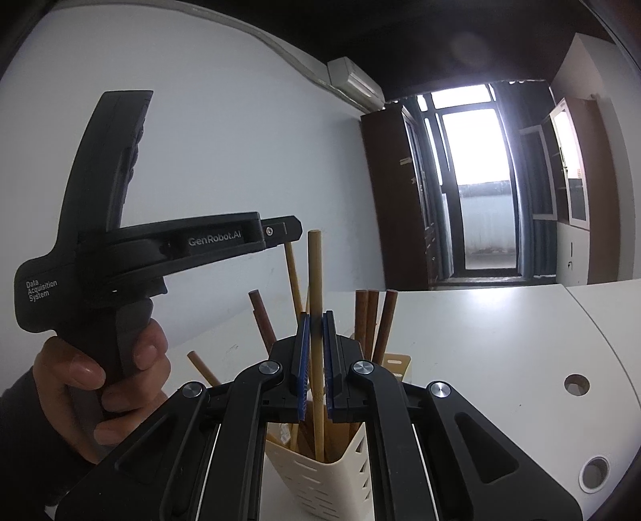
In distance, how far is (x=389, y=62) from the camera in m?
1.90

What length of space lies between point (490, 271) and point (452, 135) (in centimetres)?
175.8

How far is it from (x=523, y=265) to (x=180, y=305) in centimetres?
313.0

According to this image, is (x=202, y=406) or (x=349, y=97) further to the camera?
(x=349, y=97)

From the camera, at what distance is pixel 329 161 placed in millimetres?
1602

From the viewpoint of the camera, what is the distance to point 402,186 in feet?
6.49

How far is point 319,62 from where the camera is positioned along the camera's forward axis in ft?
5.01

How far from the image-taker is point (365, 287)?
6.467 feet

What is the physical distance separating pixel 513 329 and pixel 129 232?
626 mm

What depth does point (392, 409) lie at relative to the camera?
6.2cm

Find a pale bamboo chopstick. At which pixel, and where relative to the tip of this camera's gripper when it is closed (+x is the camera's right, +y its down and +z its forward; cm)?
(315,273), offset (-0.4, -3.1, -0.9)

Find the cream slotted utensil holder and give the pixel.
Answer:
(333, 477)

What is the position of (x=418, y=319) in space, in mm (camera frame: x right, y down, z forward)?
(252, 148, 591)

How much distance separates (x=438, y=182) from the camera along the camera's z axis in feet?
8.54

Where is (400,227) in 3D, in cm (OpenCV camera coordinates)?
(70.4, -30.7, 209.3)

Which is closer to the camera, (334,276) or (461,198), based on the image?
(334,276)

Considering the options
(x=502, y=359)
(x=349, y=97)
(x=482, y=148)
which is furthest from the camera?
(x=482, y=148)

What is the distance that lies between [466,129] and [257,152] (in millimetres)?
2636

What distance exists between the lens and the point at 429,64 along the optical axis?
1.82 meters
